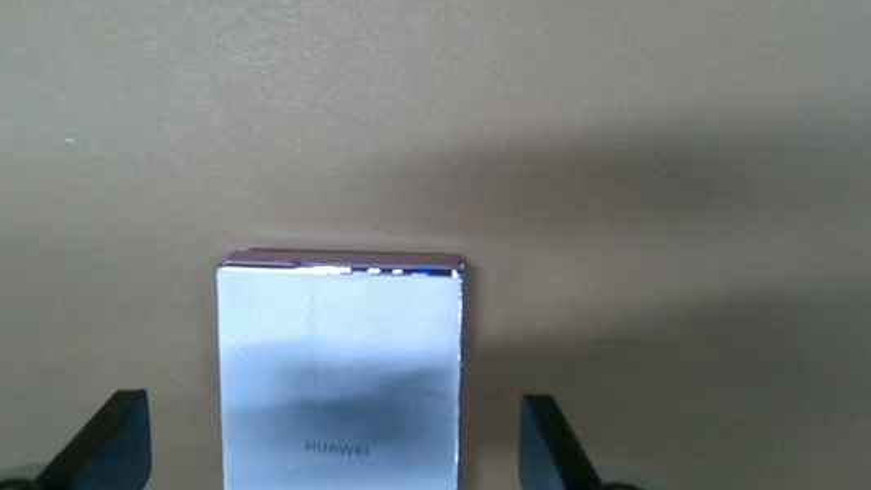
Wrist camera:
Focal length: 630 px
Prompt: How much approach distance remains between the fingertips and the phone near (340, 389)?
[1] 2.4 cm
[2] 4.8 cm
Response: [1] 2.4 cm

